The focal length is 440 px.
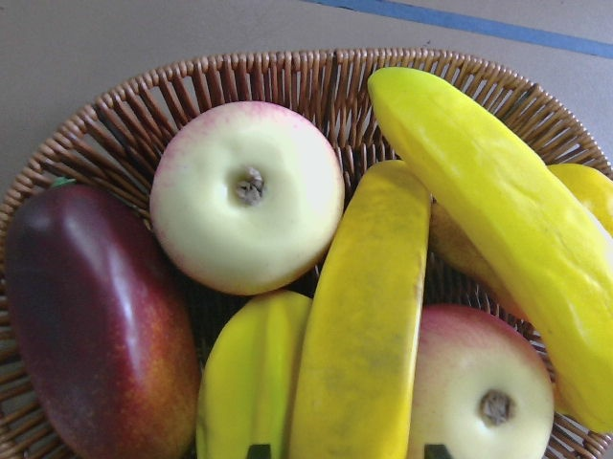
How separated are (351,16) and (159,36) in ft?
0.356

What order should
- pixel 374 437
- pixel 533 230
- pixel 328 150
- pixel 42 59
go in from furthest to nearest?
pixel 42 59 → pixel 328 150 → pixel 533 230 → pixel 374 437

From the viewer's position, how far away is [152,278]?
0.167m

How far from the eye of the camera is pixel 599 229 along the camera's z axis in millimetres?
156

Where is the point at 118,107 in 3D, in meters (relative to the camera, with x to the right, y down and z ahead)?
(-0.080, -0.051, 0.187)

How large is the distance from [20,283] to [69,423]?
0.175 ft

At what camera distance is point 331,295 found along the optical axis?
0.516 ft

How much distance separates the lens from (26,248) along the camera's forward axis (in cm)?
15.6

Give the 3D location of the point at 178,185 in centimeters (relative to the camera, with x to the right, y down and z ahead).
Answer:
(-4.6, -1.5, 15.8)

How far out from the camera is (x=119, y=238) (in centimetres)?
16.3

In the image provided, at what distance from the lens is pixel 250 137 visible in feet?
0.526

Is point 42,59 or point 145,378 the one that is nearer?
point 145,378

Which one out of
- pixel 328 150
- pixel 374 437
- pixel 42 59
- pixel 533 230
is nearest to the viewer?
pixel 374 437

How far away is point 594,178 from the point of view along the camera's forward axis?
0.654 ft

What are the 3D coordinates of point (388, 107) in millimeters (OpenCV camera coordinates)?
(34, -51, 186)

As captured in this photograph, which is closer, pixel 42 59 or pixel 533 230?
pixel 533 230

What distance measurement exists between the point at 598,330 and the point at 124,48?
0.247 meters

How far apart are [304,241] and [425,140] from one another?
62 millimetres

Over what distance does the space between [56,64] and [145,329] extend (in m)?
0.152

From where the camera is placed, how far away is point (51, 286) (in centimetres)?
15.4

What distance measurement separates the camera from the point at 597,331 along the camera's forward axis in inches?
5.94

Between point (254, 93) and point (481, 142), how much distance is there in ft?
0.347

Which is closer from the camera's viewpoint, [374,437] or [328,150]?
[374,437]
